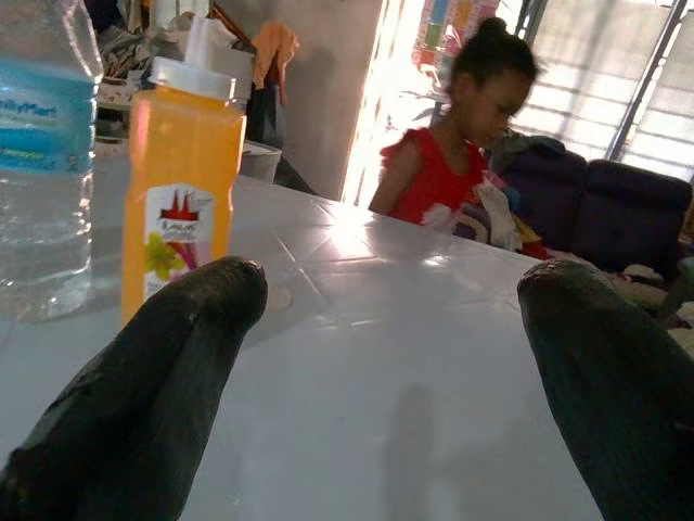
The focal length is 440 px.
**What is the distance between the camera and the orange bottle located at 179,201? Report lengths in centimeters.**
21.2 cm

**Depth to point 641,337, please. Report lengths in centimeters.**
6.9 cm

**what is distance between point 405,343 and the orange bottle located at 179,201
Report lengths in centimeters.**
21.1 cm

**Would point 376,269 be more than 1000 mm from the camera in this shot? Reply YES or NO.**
NO

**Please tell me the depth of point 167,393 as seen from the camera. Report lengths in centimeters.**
6.2 cm

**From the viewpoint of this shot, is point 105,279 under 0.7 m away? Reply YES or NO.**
YES

